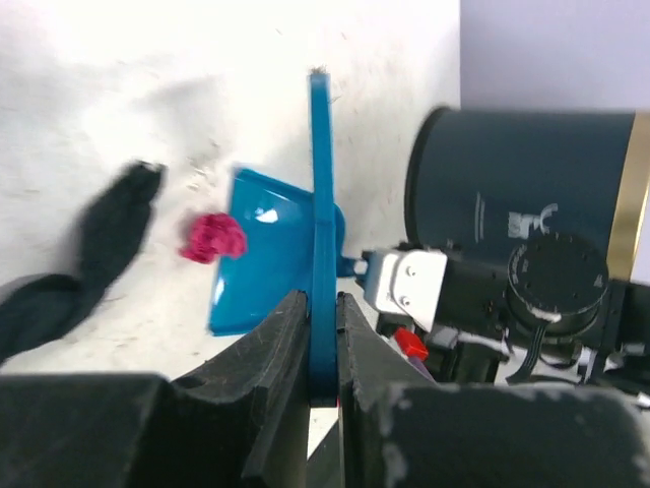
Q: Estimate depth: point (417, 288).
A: roughly 0.291 metres
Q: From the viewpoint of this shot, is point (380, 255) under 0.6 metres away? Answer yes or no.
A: yes
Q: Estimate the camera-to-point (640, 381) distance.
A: roughly 0.281 metres
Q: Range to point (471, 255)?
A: roughly 0.572 metres
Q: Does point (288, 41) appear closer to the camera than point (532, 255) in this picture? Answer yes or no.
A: no
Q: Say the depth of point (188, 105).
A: roughly 0.291 metres
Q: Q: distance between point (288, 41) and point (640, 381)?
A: roughly 0.357 metres
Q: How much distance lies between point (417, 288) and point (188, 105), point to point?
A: roughly 0.193 metres
